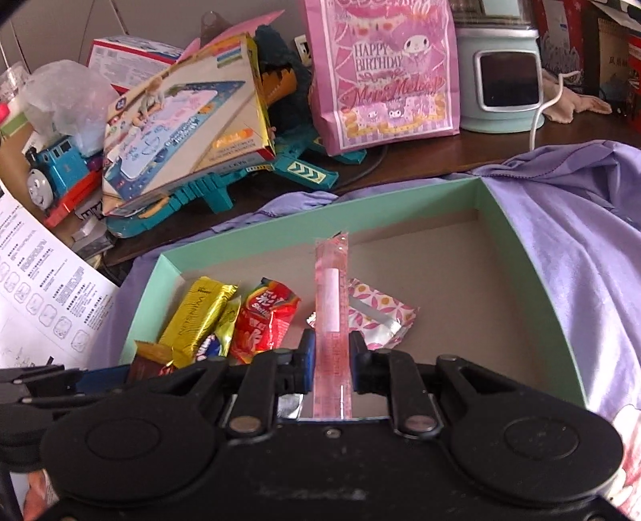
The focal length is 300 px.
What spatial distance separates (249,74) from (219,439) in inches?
17.41

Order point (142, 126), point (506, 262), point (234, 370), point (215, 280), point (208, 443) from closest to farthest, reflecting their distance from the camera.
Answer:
point (208, 443) → point (234, 370) → point (506, 262) → point (215, 280) → point (142, 126)

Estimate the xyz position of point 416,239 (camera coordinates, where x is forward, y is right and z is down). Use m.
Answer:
(0.300, 0.088, -0.026)

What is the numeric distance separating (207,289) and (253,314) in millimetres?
79

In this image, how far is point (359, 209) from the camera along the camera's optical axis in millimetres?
291

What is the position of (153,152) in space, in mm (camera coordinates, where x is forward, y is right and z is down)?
(372, -272, -171)

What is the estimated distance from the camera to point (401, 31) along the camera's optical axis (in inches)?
10.18

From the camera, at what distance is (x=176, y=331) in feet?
0.930

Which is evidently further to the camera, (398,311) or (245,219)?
(245,219)

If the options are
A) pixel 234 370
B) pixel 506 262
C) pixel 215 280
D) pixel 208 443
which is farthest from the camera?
pixel 215 280

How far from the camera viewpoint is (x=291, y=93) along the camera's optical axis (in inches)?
17.53

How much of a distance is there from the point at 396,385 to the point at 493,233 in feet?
0.771

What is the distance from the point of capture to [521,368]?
0.612ft

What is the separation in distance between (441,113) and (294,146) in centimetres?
22.3

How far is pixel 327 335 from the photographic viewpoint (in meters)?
0.137

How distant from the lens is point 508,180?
0.323 metres

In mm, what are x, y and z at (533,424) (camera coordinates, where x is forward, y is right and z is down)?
(47, 44, 35)

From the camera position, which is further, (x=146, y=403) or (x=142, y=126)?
(x=142, y=126)

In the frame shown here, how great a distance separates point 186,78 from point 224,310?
0.373 m

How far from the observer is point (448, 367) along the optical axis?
80 millimetres

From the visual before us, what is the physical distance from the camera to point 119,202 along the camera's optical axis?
0.383 m

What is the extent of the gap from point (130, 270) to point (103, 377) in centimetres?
39.8

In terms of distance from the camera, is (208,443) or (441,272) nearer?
(208,443)
